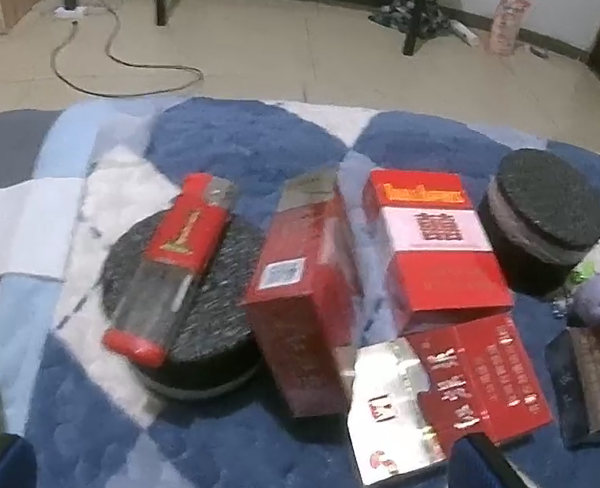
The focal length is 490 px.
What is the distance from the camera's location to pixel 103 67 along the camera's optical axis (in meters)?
1.325

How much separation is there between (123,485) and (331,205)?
138 mm

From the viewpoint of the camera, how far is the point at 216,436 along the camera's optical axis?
0.190 m

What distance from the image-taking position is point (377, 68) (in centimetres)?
158.3

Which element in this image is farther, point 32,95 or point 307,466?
point 32,95

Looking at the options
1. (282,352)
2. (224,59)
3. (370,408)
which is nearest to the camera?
(282,352)

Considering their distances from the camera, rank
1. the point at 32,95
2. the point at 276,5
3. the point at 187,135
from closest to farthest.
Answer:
1. the point at 187,135
2. the point at 32,95
3. the point at 276,5

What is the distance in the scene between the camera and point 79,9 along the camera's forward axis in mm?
1557

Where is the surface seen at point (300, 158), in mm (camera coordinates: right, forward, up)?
(1, 298, 52)

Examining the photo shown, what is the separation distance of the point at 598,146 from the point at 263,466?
186.8cm

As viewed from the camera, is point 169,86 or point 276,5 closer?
point 169,86

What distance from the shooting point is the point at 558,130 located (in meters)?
1.582

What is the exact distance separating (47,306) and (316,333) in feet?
0.464

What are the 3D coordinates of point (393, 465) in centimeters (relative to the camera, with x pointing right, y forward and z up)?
(3.8, 17.0, -8.2)

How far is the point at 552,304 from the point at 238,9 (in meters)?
1.808

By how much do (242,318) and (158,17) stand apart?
5.513 feet

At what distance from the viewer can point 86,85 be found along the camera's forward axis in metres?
1.250

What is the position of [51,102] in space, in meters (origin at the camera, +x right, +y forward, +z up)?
(-0.662, 1.176, 0.405)

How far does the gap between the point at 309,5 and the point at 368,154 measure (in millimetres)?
1830

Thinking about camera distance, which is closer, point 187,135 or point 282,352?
point 282,352

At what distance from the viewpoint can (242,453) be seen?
0.187 metres

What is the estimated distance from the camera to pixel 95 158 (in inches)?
10.84

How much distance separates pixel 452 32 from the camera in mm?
1985
